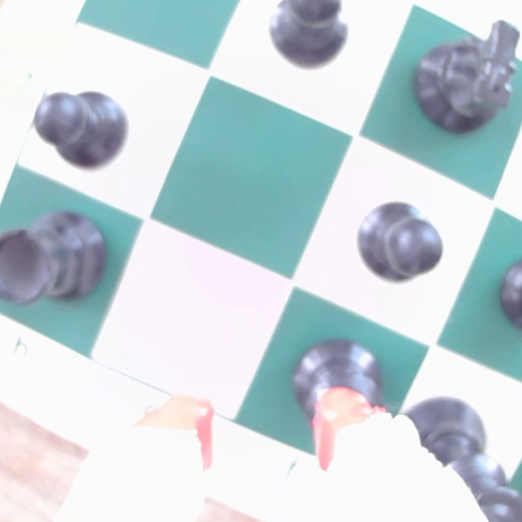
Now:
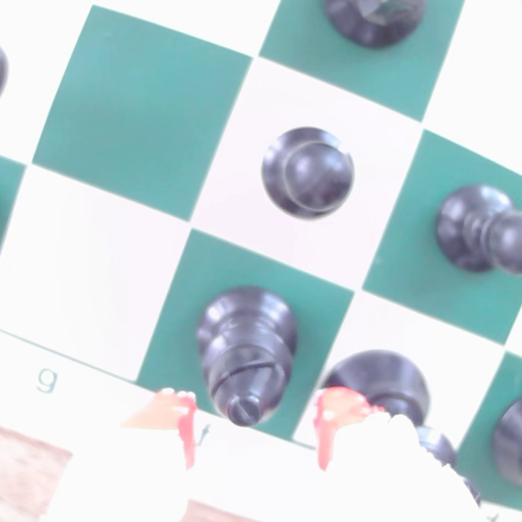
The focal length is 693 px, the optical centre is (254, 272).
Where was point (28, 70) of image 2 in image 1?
[148, 131]
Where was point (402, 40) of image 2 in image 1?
[480, 126]
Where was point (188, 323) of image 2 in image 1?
[286, 369]
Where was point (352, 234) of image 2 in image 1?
[430, 296]
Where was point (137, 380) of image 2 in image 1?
[236, 419]
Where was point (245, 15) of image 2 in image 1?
[347, 96]
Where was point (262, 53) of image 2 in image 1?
[362, 133]
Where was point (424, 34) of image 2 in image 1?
[498, 122]
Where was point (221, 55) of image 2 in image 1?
[326, 133]
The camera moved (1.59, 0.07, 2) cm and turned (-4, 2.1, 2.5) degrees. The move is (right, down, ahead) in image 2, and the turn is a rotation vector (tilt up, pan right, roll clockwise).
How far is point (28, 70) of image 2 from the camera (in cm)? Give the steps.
In image 1: (148, 131)
Lens distortion: too large to triangulate
Estimated depth ~ 13.5 cm
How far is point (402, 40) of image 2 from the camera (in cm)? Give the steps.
In image 1: (480, 126)
Lens distortion: too large to triangulate
Estimated depth ~ 13.4 cm
